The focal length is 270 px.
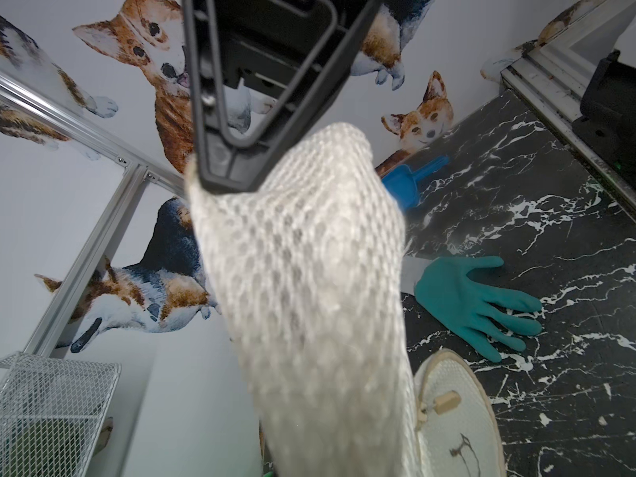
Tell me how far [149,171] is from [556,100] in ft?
2.823

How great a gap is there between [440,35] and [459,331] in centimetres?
50.3

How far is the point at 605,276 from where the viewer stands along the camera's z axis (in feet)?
1.017

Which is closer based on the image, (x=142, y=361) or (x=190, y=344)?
(x=142, y=361)

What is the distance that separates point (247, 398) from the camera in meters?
0.621

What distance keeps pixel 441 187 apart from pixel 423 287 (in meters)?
0.207

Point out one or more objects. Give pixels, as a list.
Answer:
- mesh (303, 289)

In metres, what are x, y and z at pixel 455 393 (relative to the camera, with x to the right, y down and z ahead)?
(0.041, 0.043, 0.078)

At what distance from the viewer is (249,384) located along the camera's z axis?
0.062m

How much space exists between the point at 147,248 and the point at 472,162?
0.710 m

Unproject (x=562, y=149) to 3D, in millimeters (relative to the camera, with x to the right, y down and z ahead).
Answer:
(392, -133, 400)

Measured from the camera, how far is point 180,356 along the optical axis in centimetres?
57.3

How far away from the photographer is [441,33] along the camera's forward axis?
1.593 feet

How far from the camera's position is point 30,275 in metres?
0.461

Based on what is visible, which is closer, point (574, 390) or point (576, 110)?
point (574, 390)

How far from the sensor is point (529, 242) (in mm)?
382

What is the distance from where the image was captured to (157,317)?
22.54 inches
